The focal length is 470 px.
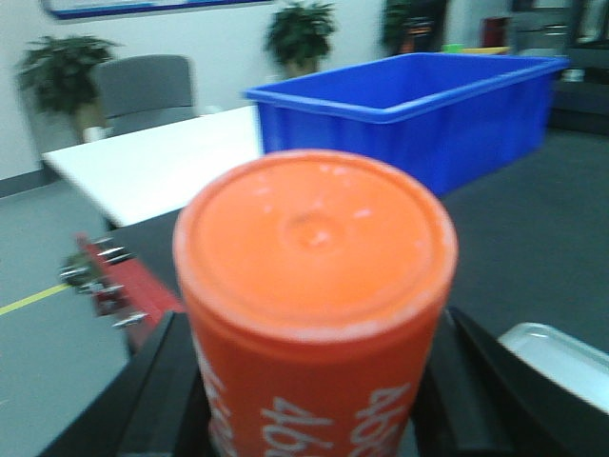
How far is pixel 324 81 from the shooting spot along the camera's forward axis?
3.087 ft

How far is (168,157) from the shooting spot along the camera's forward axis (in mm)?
1260

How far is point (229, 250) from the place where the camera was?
0.249 feet

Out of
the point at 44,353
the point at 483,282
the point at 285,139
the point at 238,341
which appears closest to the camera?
the point at 238,341

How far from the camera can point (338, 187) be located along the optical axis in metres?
0.09

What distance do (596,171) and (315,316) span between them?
2.966 ft

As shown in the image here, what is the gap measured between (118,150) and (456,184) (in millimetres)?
984

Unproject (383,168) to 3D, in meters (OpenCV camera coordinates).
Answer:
(0.016, -0.009, 0.092)

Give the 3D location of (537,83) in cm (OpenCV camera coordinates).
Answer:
(41.9, -23.4, 84.1)

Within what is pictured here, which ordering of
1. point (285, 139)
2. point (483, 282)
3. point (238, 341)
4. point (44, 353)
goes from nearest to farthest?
point (238, 341), point (483, 282), point (285, 139), point (44, 353)

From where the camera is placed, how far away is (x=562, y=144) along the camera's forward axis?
963mm

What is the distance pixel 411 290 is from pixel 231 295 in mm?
27

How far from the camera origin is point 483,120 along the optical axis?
76.7 centimetres

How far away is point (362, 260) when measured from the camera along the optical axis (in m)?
0.07

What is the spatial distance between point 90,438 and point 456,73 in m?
1.07

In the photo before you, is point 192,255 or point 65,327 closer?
point 192,255

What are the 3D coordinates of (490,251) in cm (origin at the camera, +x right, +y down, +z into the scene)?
(24.2, 5.0, 60.8)

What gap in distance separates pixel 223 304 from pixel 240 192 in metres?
0.03

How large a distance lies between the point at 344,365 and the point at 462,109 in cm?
71.5

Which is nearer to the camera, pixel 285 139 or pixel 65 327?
pixel 285 139

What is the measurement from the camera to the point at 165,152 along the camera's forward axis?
1.30 m

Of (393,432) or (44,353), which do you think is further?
(44,353)

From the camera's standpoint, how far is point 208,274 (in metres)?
0.07
